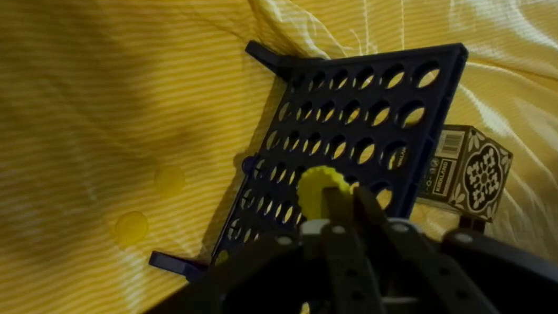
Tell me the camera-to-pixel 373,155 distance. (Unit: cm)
30.6
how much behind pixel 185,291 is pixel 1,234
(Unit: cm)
23.9
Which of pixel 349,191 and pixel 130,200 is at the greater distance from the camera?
pixel 130,200
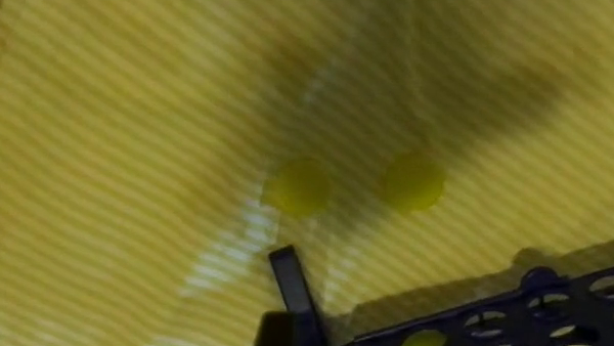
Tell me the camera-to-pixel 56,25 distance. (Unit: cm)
38.2
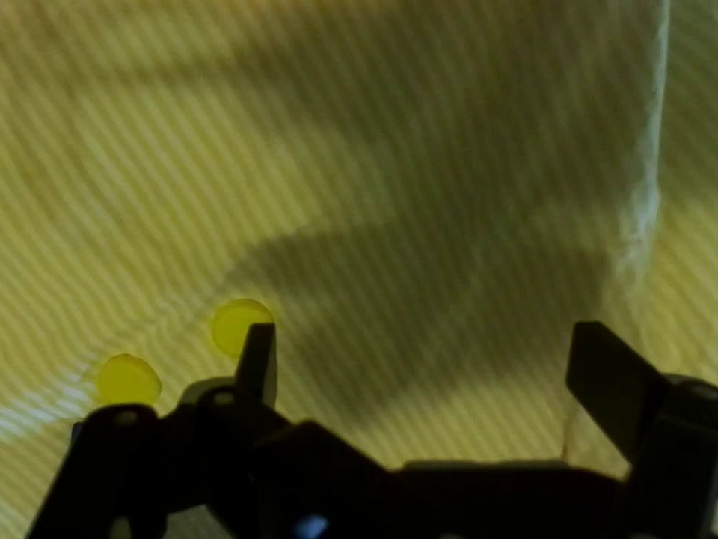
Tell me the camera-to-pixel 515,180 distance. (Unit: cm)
24.7
